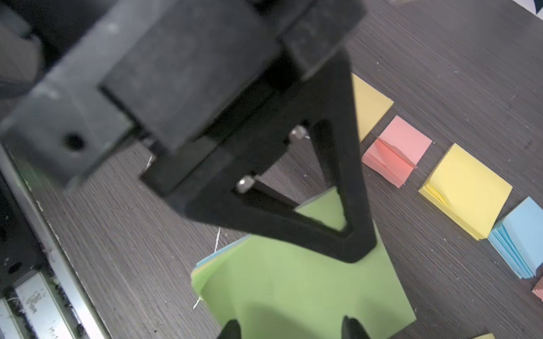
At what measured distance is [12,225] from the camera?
26.7 centimetres

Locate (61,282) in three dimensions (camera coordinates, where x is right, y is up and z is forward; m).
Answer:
(-0.187, -0.095, 0.254)

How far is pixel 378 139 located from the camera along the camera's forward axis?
291mm

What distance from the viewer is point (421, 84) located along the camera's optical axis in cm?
34.4

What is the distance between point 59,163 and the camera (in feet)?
0.168

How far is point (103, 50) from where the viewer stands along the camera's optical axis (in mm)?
48

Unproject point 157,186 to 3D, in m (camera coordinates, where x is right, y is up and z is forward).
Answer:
(-0.031, -0.005, 0.076)

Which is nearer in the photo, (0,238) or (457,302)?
(457,302)

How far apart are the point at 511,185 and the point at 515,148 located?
0.052 m

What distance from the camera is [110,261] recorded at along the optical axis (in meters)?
0.260

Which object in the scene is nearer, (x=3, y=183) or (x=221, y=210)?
(x=221, y=210)

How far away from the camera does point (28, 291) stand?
0.251m

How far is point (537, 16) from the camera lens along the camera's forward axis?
1.324 feet

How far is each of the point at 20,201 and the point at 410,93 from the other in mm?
451

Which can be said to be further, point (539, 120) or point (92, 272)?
point (539, 120)

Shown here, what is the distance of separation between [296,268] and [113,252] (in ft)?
0.736

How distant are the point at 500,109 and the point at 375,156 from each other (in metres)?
0.206

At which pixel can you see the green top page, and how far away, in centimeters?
(300, 296), 11.0 centimeters
